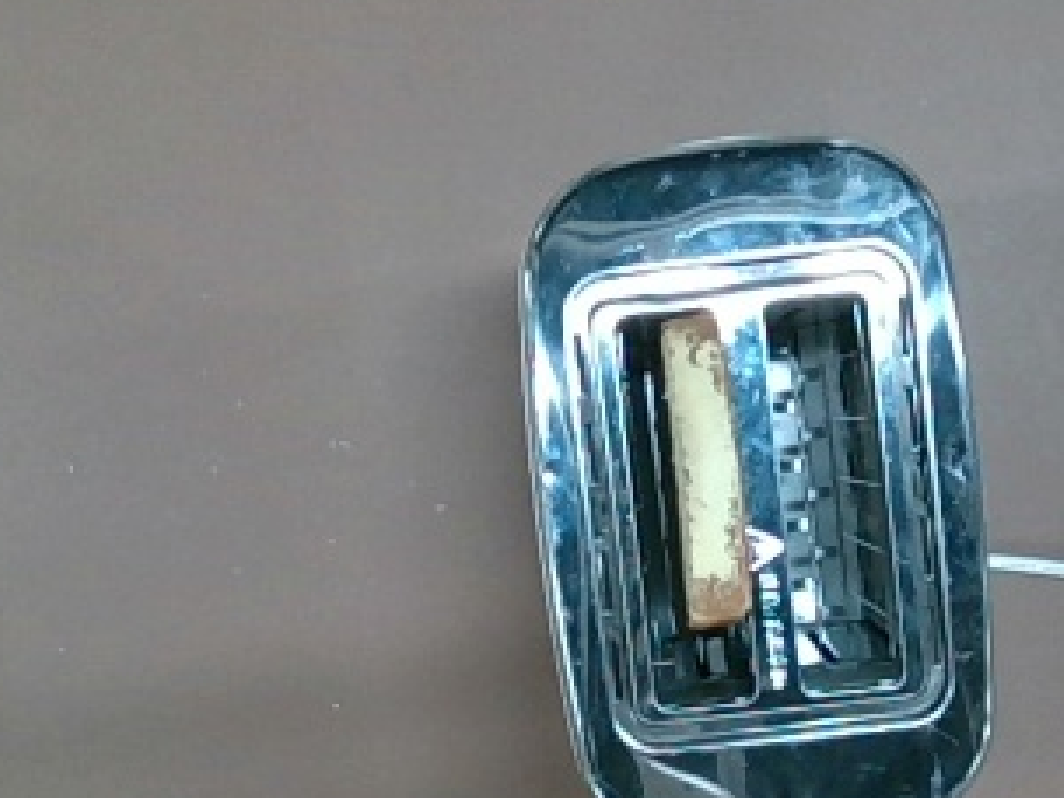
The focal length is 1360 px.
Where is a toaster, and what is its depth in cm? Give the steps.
Pixel: (747, 376)
Edge pixels: (542, 532), (981, 489)
Size in the image = sqrt((981 - 542)^2 + (532 - 489)^2) = 441 px
Physical size ≈ 15.6 cm
Distance from the camera = focal length * physical size / size in the image = 1360 * 15.6 / 441 = 48.1 cm
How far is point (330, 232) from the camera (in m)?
0.66
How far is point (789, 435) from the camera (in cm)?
50.6
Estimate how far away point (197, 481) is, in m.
0.66
